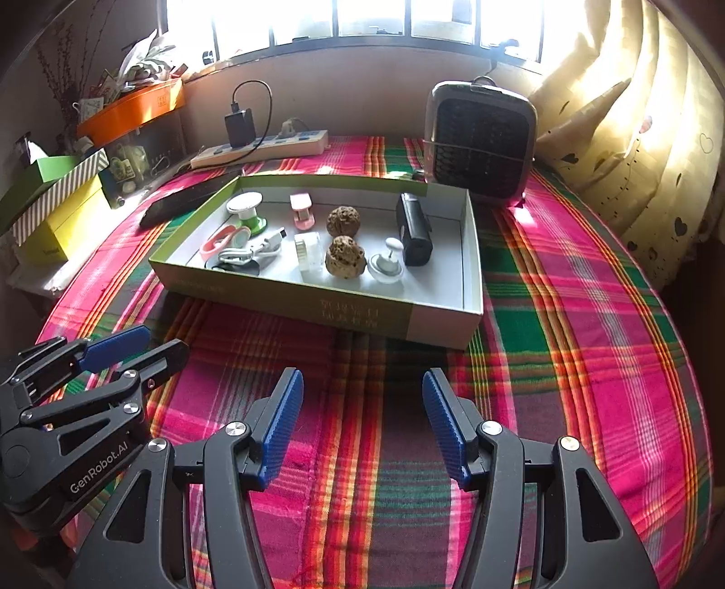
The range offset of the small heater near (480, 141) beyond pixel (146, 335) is 76 millimeters.
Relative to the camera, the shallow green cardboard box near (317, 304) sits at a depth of 157 millimeters.
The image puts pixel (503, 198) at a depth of 253 millimeters.
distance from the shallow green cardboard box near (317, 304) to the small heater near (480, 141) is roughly 224 millimeters
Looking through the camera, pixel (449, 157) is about 247 millimeters away.
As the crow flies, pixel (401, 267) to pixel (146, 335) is 185 millimeters.
